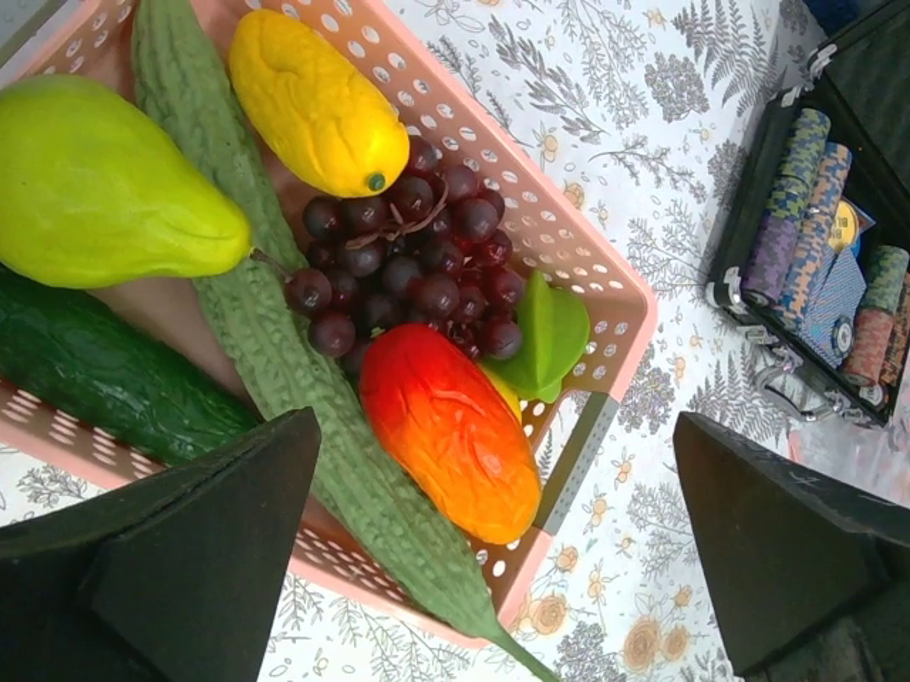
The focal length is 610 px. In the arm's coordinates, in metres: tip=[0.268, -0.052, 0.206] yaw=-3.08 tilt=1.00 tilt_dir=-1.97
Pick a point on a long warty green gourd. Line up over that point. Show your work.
Long warty green gourd: at (309, 384)
Spot straight below the gripper: (312, 385)
Error right in the picture ≈ -0.001 m
Error up in the picture ≈ 0.000 m
Picture right, in the arm's axes = (cos(yaw), sin(yaw)) = (cos(-3.08), sin(-3.08)) = (-0.998, -0.062)
Picture up, in the arm's axes = (-sin(yaw), cos(yaw)) = (0.062, -0.998)
Move = error right · picture right + error up · picture up = -0.001 · (-0.998, -0.062) + 0.000 · (0.062, -0.998) = (0.001, 0.000) m
New position = tip + move = (0.268, -0.052) + (0.001, 0.000) = (0.269, -0.052) m
Distance to move = √(0.001² + 0.000²) = 0.001 m
Lined up before the move (within 0.02 m)? 0.001 < 0.02, so yes
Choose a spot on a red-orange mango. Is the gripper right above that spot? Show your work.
Red-orange mango: at (451, 426)
Spot straight below the gripper: (312, 385)
Error right in the picture ≈ 0.040 m
Error up in the picture ≈ -0.015 m
Picture right, in the arm's axes = (cos(yaw), sin(yaw)) = (cos(-3.08), sin(-3.08)) = (-0.998, -0.062)
Picture up, in the arm's axes = (-sin(yaw), cos(yaw)) = (0.062, -0.998)
Move = error right · picture right + error up · picture up = 0.040 · (-0.998, -0.062) + (-0.015) · (0.062, -0.998) = (-0.041, 0.012) m
New position = tip + move = (0.268, -0.052) + (-0.041, 0.012) = (0.227, -0.040) m
Distance to move = √((-0.041)² + 0.012²) = 0.043 m
Lined up (within 0.02 m)? 0.043 ≥ 0.02, so no
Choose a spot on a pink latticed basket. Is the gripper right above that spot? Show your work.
Pink latticed basket: at (494, 157)
Spot straight below the gripper: (312, 385)
Error right in the picture ≈ 0.083 m
Error up in the picture ≈ 0.108 m
Picture right, in the arm's axes = (cos(yaw), sin(yaw)) = (cos(-3.08), sin(-3.08)) = (-0.998, -0.062)
Picture up, in the arm's axes = (-sin(yaw), cos(yaw)) = (0.062, -0.998)
Move = error right · picture right + error up · picture up = 0.083 · (-0.998, -0.062) + 0.108 · (0.062, -0.998) = (-0.076, -0.113) m
New position = tip + move = (0.268, -0.052) + (-0.076, -0.113) = (0.192, -0.165) m
Distance to move = √((-0.076)² + (-0.113)²) = 0.136 m
Lined up (within 0.02 m)? 0.136 ≥ 0.02, so no
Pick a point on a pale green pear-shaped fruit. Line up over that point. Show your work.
Pale green pear-shaped fruit: at (81, 185)
Spot straight below the gripper: (312, 385)
Error right in the picture ≈ -0.083 m
Error up in the picture ≈ 0.069 m
Picture right, in the arm's axes = (cos(yaw), sin(yaw)) = (cos(-3.08), sin(-3.08)) = (-0.998, -0.062)
Picture up, in the arm's axes = (-sin(yaw), cos(yaw)) = (0.062, -0.998)
Move = error right · picture right + error up · picture up = -0.083 · (-0.998, -0.062) + 0.069 · (0.062, -0.998) = (0.087, -0.064) m
New position = tip + move = (0.268, -0.052) + (0.087, -0.064) = (0.355, -0.116) m
Distance to move = √(0.087² + (-0.064)²) = 0.108 m
Lined up before the move (within 0.02 m)? 0.108 ≥ 0.02, so no
